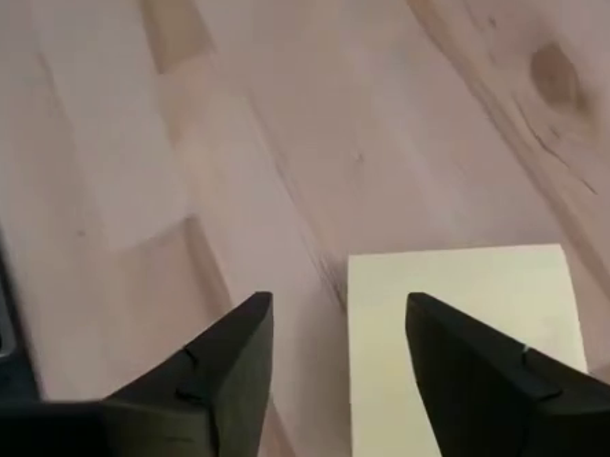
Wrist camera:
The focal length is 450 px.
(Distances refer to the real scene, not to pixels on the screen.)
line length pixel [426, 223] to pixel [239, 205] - 8 centimeters
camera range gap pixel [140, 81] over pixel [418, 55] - 3 centimeters
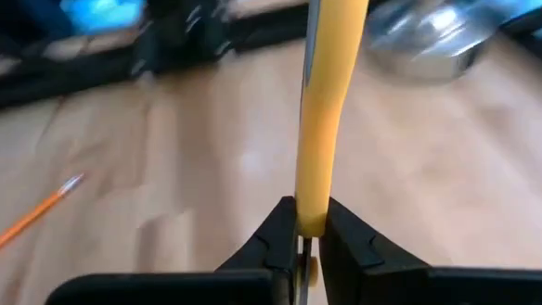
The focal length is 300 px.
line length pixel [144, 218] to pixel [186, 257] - 6 centimeters
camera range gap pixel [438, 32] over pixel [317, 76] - 23 centimeters
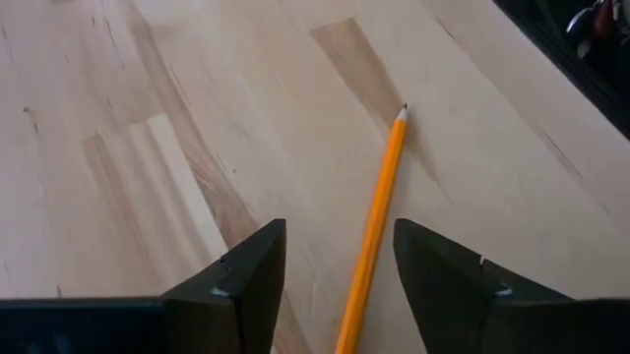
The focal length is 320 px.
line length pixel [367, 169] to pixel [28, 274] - 15 centimeters
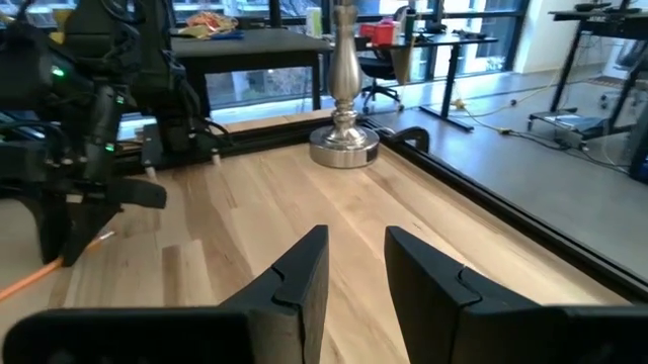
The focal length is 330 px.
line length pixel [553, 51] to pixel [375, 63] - 337 centimeters
